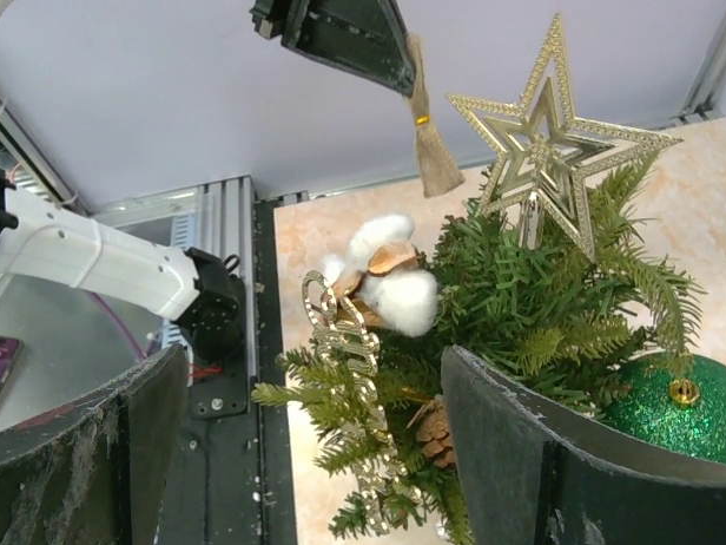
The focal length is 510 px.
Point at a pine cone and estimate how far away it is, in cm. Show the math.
Position in the image: (431, 431)
Edge pixels: (427, 405), (440, 466)
Size in pixels = √((440 - 427)² + (466 - 405)²) = 62 px
Actual size ≈ 3.0 cm
Distance = focal length · actual size / size in pixels = 510 · 3.0 / 62 = 24.7 cm
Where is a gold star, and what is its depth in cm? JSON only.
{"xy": [546, 142], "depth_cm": 20.1}
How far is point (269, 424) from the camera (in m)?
0.609
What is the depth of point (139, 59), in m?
0.669
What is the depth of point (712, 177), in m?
0.693
